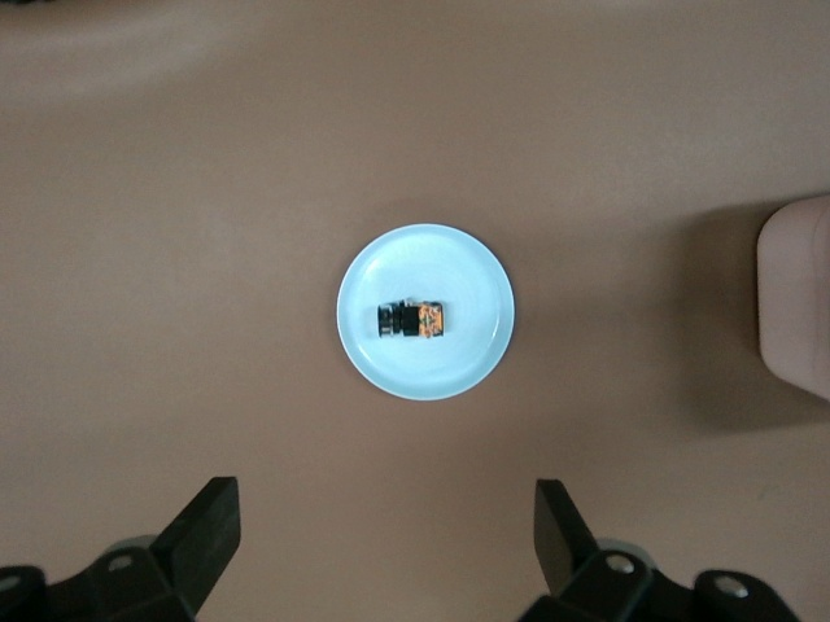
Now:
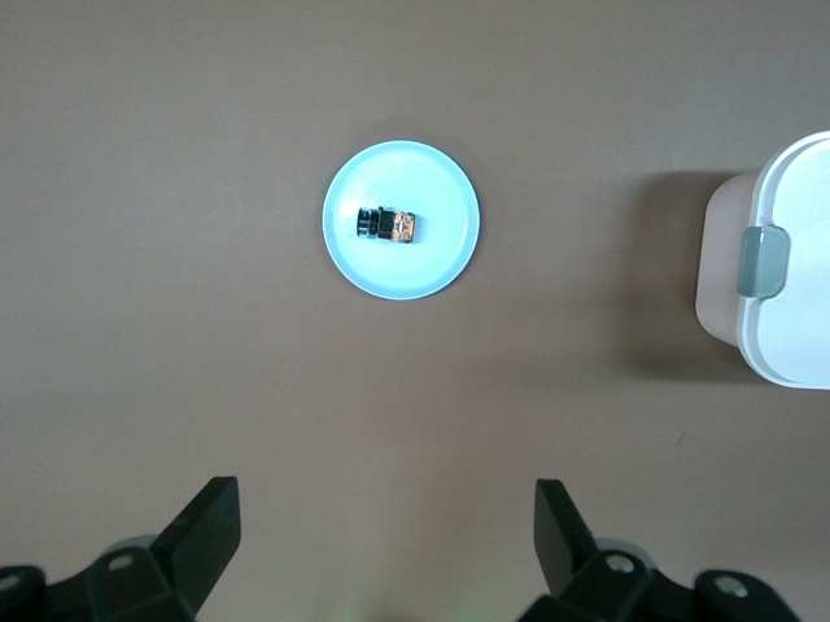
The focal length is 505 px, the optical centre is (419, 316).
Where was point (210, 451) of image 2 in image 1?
[250, 592]
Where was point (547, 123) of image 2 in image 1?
[571, 178]
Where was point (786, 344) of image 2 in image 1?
out of view
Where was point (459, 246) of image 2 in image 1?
[495, 328]
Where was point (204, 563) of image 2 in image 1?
on the gripper
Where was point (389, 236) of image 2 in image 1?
[416, 333]
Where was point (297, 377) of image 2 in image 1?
[335, 497]
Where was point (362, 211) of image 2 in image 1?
[382, 310]
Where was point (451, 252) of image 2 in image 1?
[487, 335]
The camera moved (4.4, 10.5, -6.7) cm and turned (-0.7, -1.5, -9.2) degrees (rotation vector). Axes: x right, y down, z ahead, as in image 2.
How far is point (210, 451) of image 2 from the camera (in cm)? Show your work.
In image 1: (250, 592)
Lens distortion: small
Without the rotation = (250, 592) rotated by (0.7, 1.5, 9.2) degrees = (225, 553)
Disparity in y = 553 - 451 = 102 px
Pixels from centre = 553 - 316 = 237 px
Depth = (focal length * move down - pixels from centre * move ahead) / disparity = (505 * 10.5 - 237 * (-6.7)) / 102 = (5302.5 - (-1587.9)) / 102 = 6890.4 / 102 = 67.6 cm
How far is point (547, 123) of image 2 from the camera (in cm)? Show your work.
In image 1: (571, 178)
Lens distortion: small
Without the rotation = (571, 178) rotated by (0.7, 1.5, 9.2) degrees = (607, 198)
Disparity in y = 198 - 123 = 75 px
Pixels from centre = 198 - 316 = -118 px
Depth = (focal length * move down - pixels from centre * move ahead) / disparity = (505 * 10.5 - (-118) * (-6.7)) / 75 = (5302.5 - 790.6) / 75 = 4511.9 / 75 = 60.2 cm
